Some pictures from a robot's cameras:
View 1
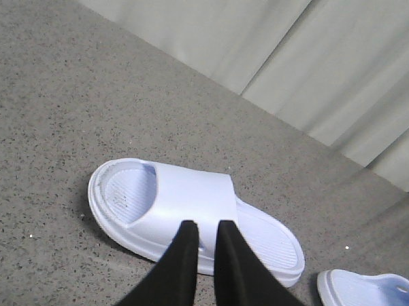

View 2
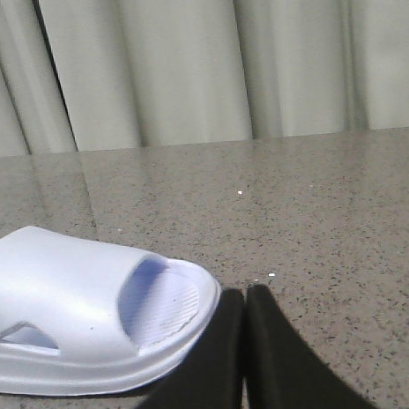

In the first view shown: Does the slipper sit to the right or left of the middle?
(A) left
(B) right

A

